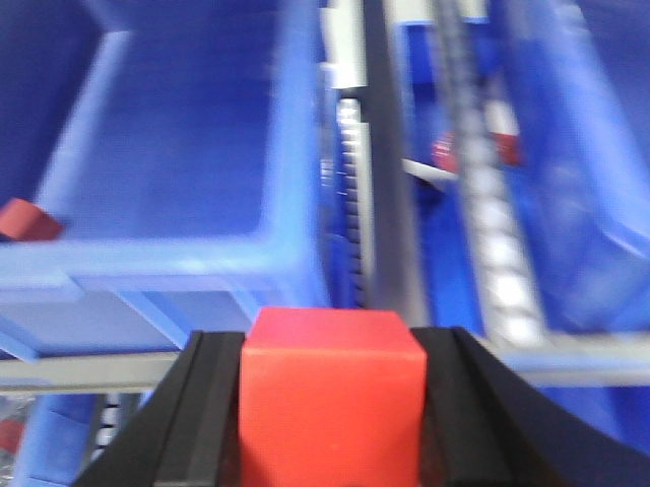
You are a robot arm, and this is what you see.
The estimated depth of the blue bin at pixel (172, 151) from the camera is fifty-one centimetres.
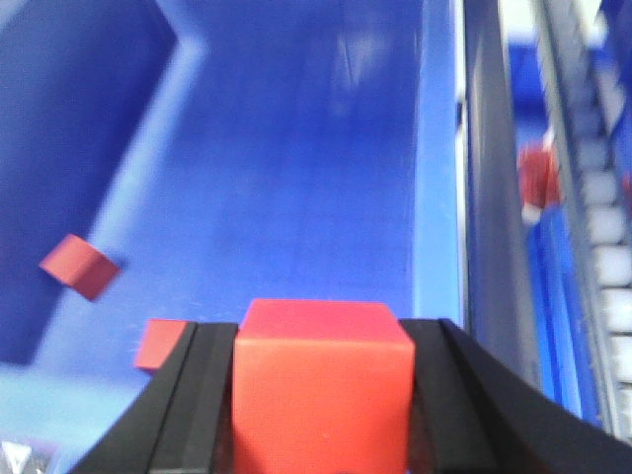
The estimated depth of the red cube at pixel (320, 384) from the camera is nine centimetres.
